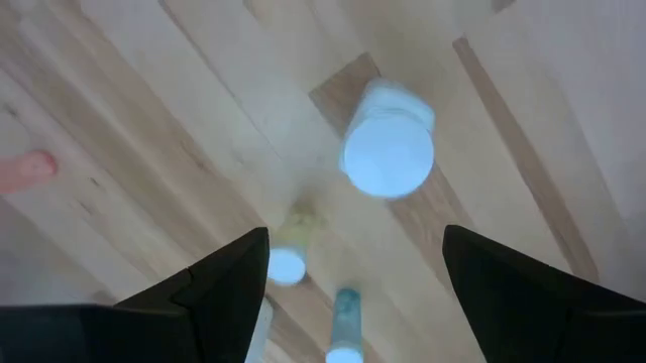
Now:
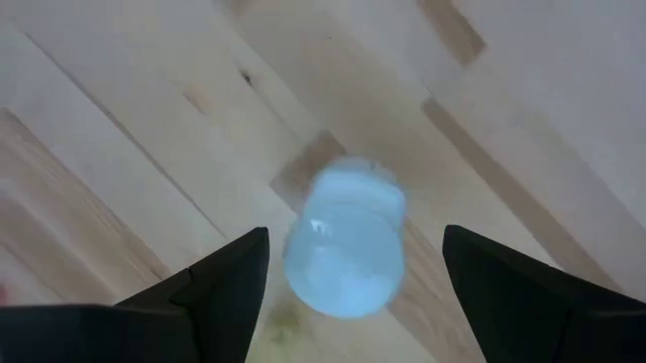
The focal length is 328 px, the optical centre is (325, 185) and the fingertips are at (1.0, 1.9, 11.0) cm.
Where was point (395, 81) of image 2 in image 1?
[434, 16]
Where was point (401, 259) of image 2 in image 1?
[431, 162]
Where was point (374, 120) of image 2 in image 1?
[410, 49]
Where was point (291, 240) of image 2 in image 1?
[348, 138]
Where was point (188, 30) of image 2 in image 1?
out of view
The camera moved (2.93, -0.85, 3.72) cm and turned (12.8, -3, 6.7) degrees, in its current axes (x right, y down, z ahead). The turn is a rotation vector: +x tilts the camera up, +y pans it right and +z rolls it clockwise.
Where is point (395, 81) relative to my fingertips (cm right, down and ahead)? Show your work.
Match in image 1: (434, 16)
Lens distortion: small
Corrected for the turn = (434, 16) rotated by (-12.8, 3, -6.7) degrees = (428, 87)
Shift in x = 428 - 395 = 33 px
Pixels from centre = 428 - 325 = 103 px
Depth = (focal length * move right - pixels from centre * move ahead) / shift = (328 * 2.93 - 103 * 3.72) / 33 = (961.04 - 383.16) / 33 = 577.88 / 33 = 17.5 cm
Right of the camera = (x - centre x) * depth / focal length = (395 - 325) * 17.5 / 328 = 3.7 cm
Down from the camera = (y - centre y) * depth / focal length = (81 - 185) * 17.5 / 328 = -5.5 cm
Offset = (right, down, depth) - fingertips = (3.7, -5.5, 17.5) - (1.0, 1.9, 11.0) = (2.7, -7.4, 6.5) cm
Would the fingertips close on that exact spot? no
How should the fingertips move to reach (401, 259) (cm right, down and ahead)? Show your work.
Match in image 1: (431, 162)
Lens distortion: small
Corrected for the turn = (431, 162) rotated by (-12.8, 3, -6.7) degrees = (452, 222)
Shift in x = 452 - 401 = 51 px
Pixels from centre = 452 - 325 = 127 px
Depth = (focal length * move right - pixels from centre * move ahead) / shift = (328 * 2.93 - 127 * 3.72) / 51 = (961.04 - 472.44) / 51 = 488.6 / 51 = 9.6 cm
Right of the camera = (x - centre x) * depth / focal length = (401 - 325) * 9.6 / 328 = 2.2 cm
Down from the camera = (y - centre y) * depth / focal length = (259 - 185) * 9.6 / 328 = 2.2 cm
Offset = (right, down, depth) - fingertips = (2.2, 2.2, 9.6) - (1.0, 1.9, 11.0) = (1.2, 0.3, -1.4) cm
Would the fingertips close on that exact spot? yes
